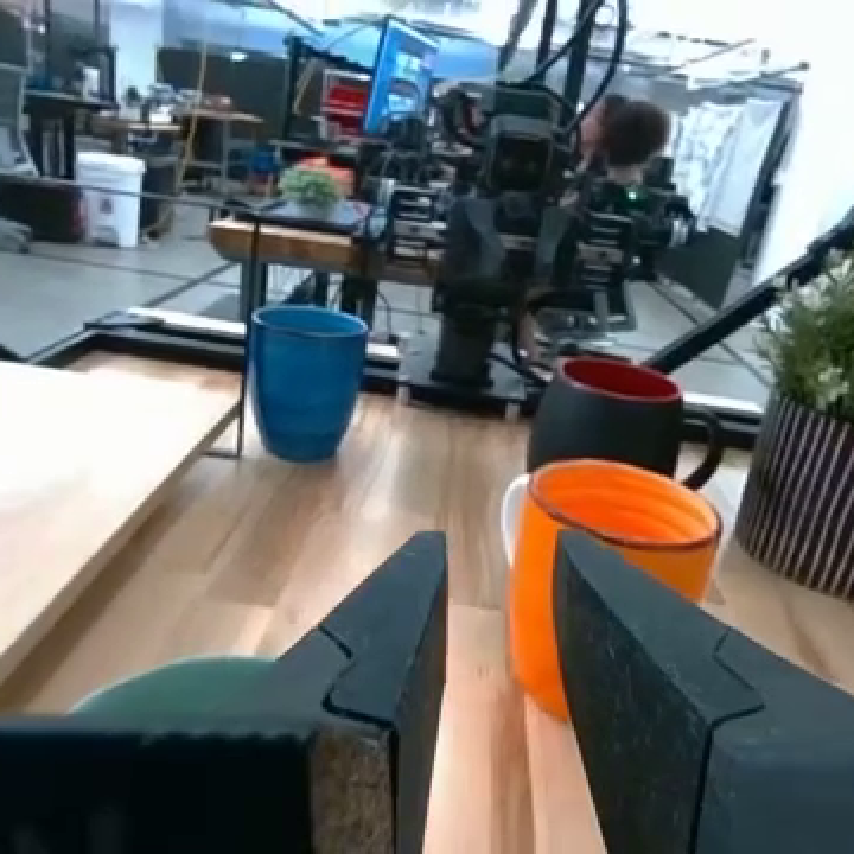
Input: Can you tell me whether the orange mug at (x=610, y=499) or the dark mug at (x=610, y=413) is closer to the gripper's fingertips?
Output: orange mug
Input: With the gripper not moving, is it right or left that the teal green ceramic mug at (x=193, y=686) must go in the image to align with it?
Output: right
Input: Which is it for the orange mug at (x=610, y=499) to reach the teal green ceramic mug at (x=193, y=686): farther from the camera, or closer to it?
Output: closer
